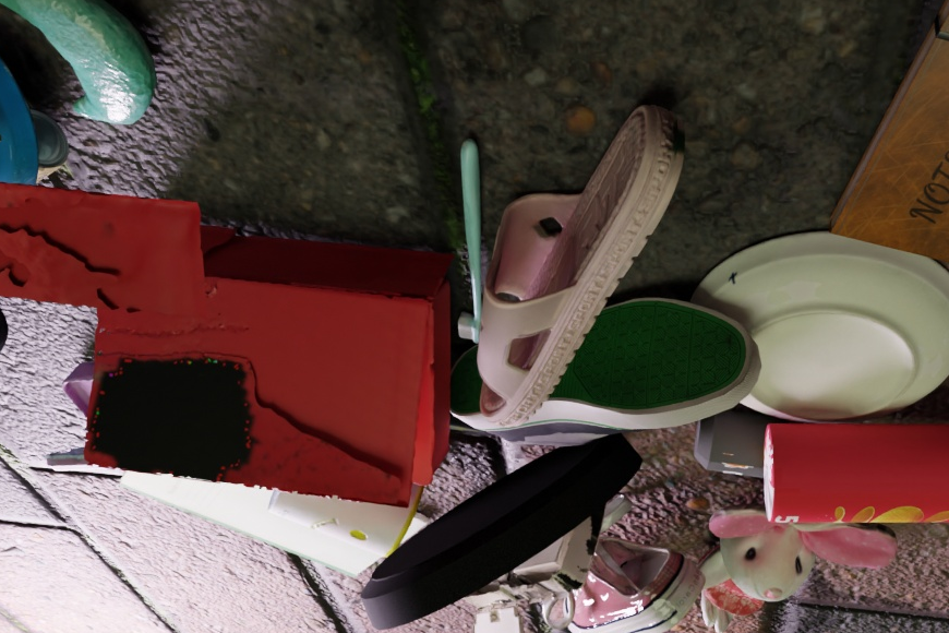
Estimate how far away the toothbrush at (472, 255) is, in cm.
63.2
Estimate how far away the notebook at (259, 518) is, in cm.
95.3
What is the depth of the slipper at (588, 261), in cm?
57.9
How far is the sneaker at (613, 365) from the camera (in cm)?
67.3
